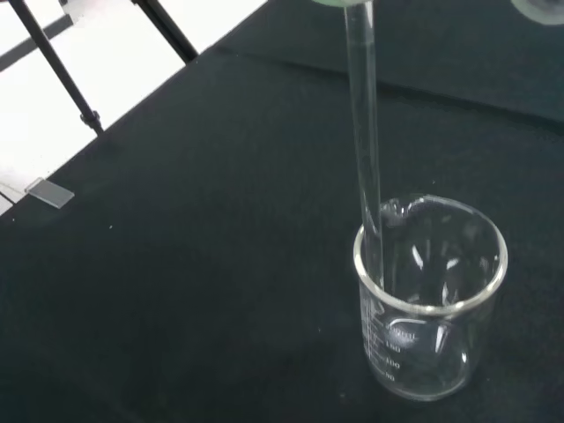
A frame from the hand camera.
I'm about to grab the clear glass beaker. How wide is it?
about 6.5 cm
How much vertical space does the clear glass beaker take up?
about 9.5 cm
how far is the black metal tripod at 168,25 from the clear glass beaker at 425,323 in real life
about 47.3 cm
